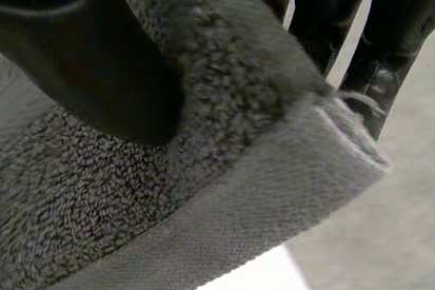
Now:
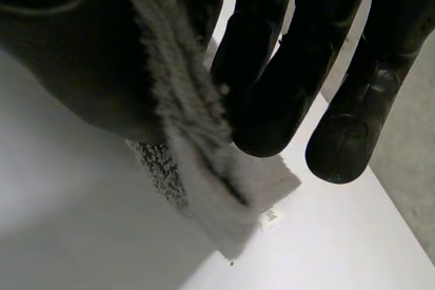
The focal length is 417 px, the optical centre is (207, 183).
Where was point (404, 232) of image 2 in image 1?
[297, 285]
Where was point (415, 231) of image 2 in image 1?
[308, 284]
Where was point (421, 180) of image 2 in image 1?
[313, 240]
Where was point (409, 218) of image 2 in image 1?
[303, 273]
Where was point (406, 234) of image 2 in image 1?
[298, 287]
